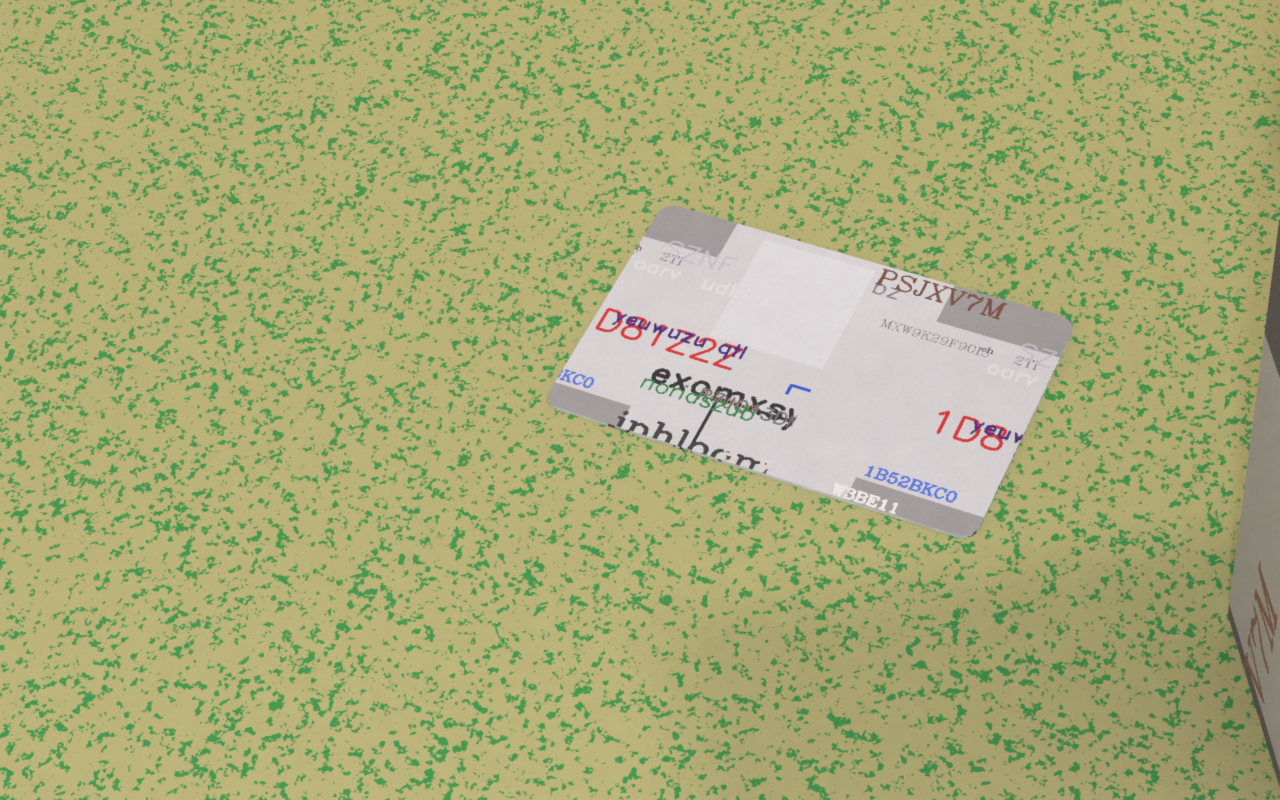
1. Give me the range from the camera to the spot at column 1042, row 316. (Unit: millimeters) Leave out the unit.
508
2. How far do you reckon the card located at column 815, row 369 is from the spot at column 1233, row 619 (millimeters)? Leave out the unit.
93
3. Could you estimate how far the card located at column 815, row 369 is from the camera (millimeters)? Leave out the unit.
506
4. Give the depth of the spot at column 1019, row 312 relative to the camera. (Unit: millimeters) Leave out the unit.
509
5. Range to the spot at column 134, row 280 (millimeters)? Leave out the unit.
538
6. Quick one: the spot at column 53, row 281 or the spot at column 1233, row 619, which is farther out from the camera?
spot at column 53, row 281
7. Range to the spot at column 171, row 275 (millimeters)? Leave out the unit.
537
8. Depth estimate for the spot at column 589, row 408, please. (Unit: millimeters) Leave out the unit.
505
